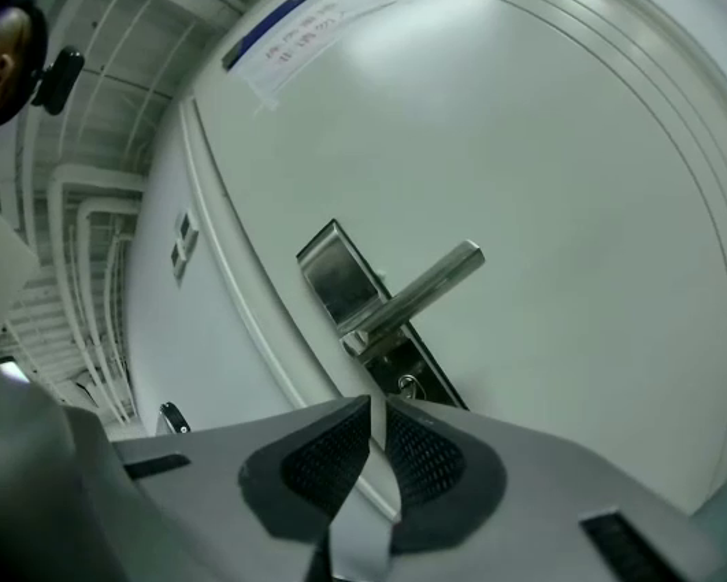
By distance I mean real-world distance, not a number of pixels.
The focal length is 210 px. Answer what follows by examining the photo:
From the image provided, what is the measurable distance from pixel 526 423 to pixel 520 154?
281 millimetres

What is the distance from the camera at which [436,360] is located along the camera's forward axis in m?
0.198

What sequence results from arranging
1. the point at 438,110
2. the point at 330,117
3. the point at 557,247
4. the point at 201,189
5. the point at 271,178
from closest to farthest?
the point at 557,247 → the point at 438,110 → the point at 330,117 → the point at 271,178 → the point at 201,189

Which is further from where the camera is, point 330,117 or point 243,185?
point 243,185

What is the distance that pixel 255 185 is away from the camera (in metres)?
0.285

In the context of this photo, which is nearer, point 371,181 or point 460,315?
point 460,315

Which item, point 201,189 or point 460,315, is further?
point 201,189

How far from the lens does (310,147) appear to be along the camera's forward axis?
240mm

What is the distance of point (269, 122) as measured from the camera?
269 millimetres

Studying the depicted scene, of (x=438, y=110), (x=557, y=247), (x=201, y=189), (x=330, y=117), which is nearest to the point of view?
(x=557, y=247)

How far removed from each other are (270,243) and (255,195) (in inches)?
3.41

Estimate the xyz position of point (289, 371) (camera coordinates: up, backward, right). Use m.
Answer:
(-0.125, -0.305, -0.116)

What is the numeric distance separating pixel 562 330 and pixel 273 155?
42.0cm

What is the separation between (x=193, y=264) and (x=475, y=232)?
60.0cm

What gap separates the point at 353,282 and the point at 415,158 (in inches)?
5.78

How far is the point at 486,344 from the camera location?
0.579 ft

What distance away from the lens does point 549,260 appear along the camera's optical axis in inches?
5.82

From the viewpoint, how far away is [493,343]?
6.85 inches

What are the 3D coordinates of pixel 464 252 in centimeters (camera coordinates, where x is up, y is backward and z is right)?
(2.5, -12.4, 6.5)

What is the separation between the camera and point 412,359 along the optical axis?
0.652 ft

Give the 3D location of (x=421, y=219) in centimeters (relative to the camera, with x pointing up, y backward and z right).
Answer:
(7.1, -19.4, 5.6)

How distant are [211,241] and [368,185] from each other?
0.352 m

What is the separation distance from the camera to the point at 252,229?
0.291 metres
